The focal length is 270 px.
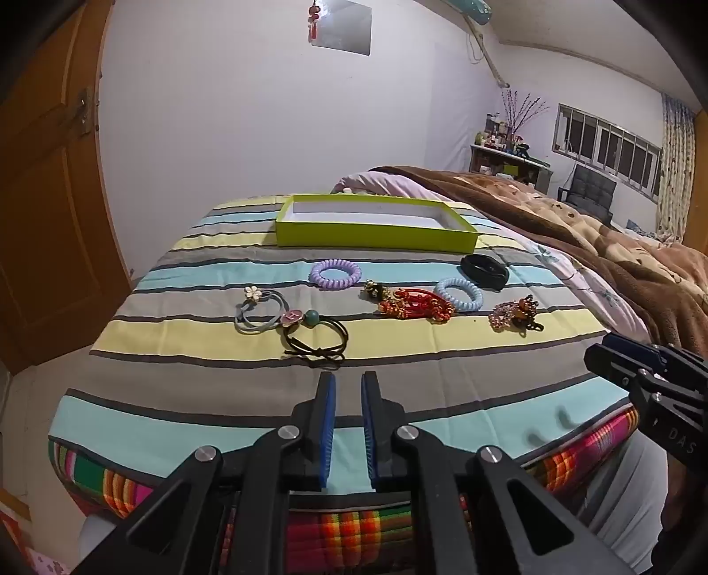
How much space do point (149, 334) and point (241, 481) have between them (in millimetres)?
211

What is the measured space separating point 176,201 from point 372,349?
1.308 m

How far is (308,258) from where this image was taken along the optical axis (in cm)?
32.3

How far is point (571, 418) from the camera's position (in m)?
0.149

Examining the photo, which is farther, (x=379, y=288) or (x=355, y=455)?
(x=379, y=288)

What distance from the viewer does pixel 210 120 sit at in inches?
35.96

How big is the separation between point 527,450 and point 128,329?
1.154ft

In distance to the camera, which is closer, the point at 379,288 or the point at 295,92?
the point at 379,288

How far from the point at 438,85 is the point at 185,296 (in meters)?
2.267

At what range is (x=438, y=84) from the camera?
1.476m

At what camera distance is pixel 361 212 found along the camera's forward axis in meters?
0.468

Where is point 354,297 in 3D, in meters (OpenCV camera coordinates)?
(0.003, -0.011, 0.264)

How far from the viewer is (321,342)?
215 mm

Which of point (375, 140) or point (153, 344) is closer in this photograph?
point (153, 344)

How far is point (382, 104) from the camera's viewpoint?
4.462 feet

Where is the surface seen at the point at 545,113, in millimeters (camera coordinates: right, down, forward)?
(1866, -1878, 1580)

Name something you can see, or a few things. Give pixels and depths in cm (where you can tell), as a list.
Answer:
- cloth [177, 389]: 16.2 cm
- red knotted cord bracelet [416, 305]
- rhinestone clip [513, 314]: 23.7 cm
- black band [487, 279]
- purple coil hair tie [315, 272]
- blue coil tie [443, 290]

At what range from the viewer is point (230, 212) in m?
0.471
